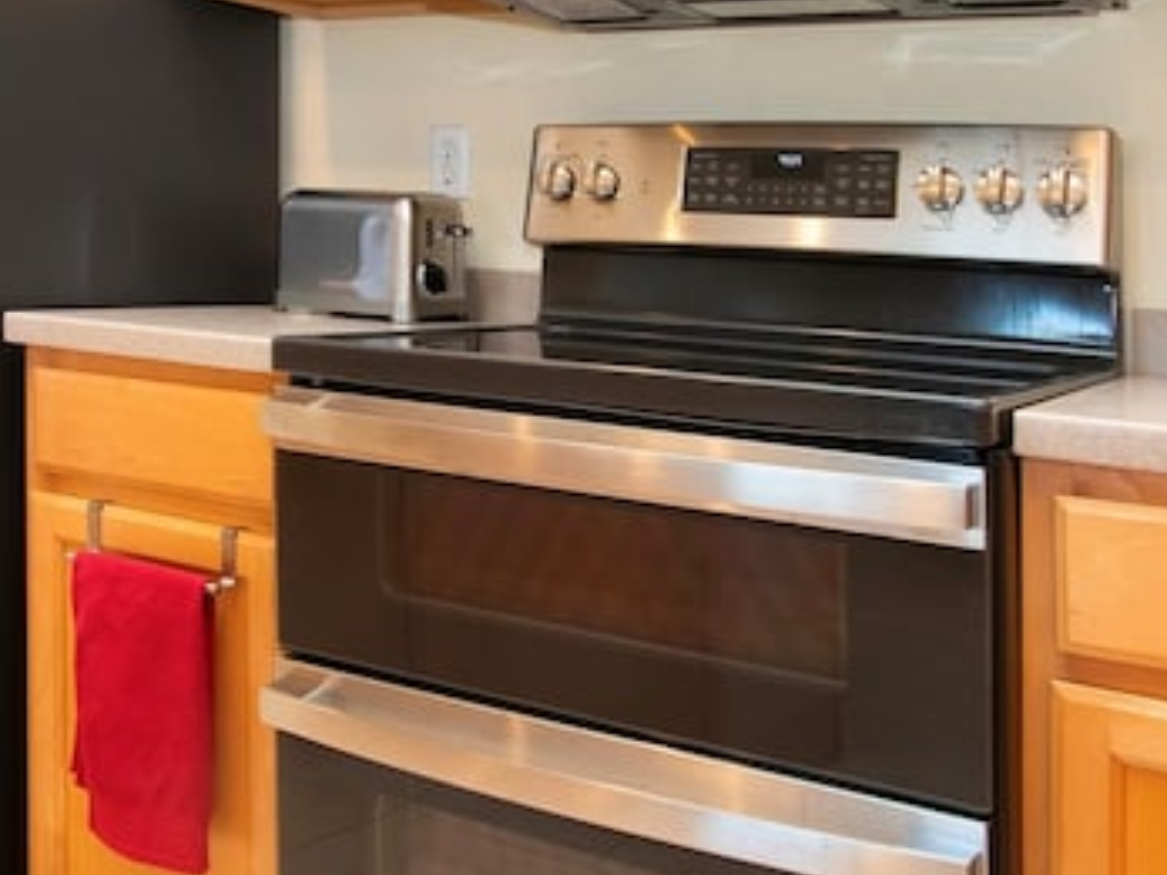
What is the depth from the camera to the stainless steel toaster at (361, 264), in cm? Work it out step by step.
Edges: (278, 255), (468, 255)
Real size across the view ≈ 27.8 cm
Apparent size = 468 - 278 = 190 px
Focal length ≈ 1450 px
Depth = focal length × real size / apparent size = 1450 × 27.8 / 190 = 212.2 cm
